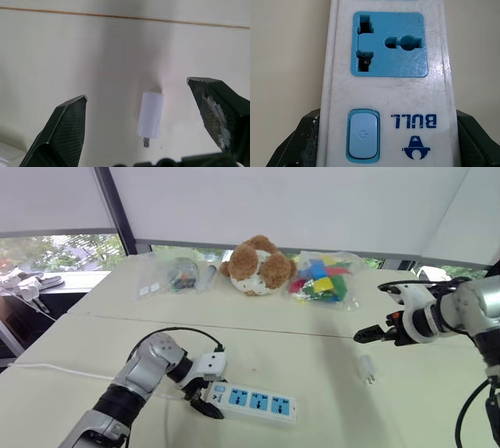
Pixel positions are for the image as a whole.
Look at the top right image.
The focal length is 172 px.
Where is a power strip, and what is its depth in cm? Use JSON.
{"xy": [388, 102], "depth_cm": 7.5}
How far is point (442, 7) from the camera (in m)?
0.087
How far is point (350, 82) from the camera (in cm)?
7.7
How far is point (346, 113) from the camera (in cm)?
7.3
